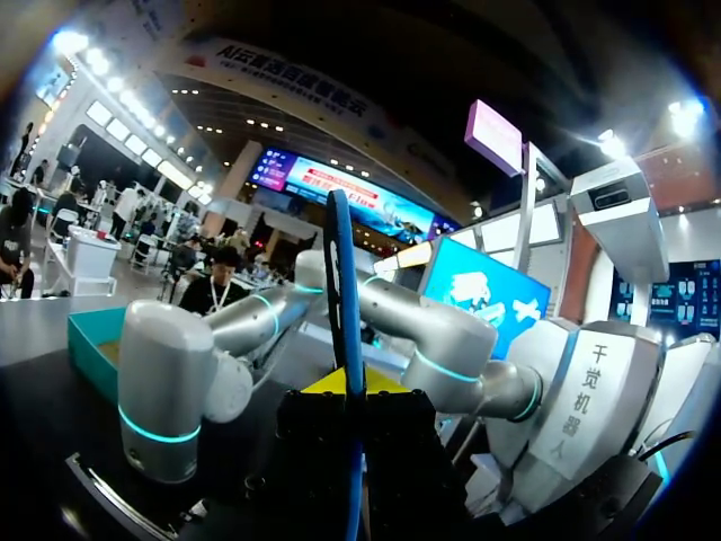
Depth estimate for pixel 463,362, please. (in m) It's roughly 0.316 metres from the lens.
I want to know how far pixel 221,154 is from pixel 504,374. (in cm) Roughly 837.5 centimetres.
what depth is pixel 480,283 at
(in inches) It's 58.9 inches away.
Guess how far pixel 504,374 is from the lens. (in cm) I'd estimate 35.6 centimetres.
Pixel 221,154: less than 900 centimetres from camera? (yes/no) Yes
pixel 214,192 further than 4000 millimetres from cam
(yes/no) Yes
